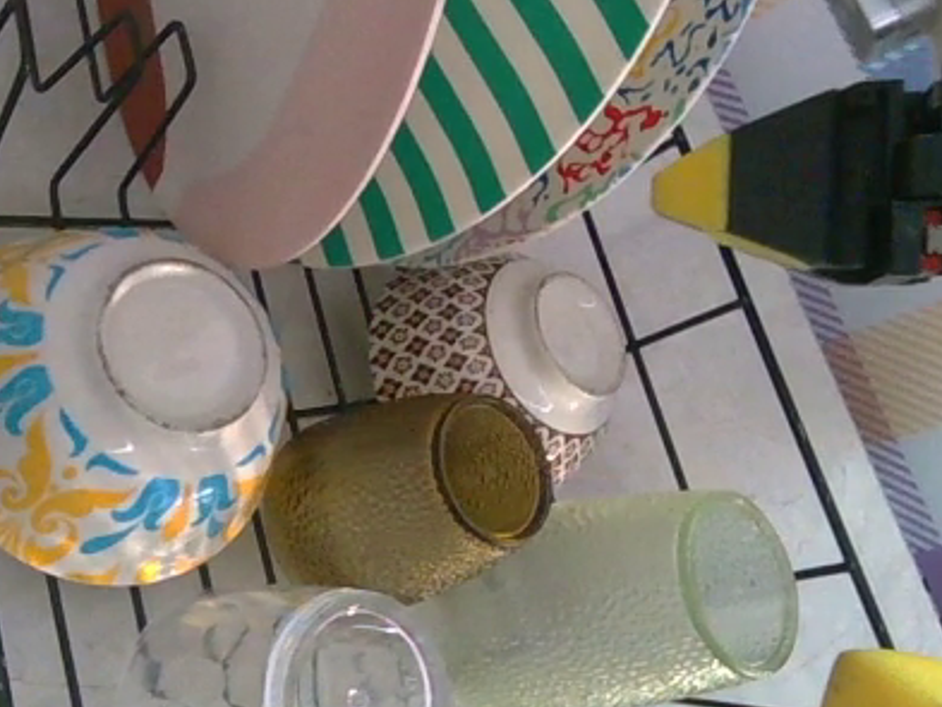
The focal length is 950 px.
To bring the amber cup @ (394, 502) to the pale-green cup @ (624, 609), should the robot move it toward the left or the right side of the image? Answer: right
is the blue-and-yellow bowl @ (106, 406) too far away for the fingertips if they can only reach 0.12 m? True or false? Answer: true
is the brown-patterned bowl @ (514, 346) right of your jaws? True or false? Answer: true
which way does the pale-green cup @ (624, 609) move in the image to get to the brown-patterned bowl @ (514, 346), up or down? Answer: up
